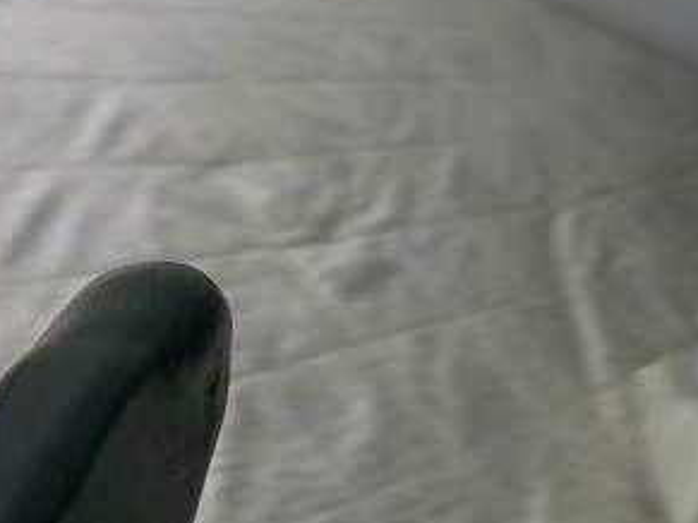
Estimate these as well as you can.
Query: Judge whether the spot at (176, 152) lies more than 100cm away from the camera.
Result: No
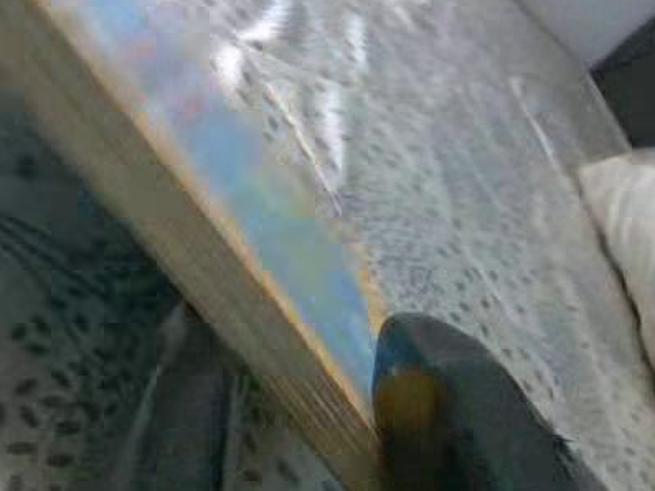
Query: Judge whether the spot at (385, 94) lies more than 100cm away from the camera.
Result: No
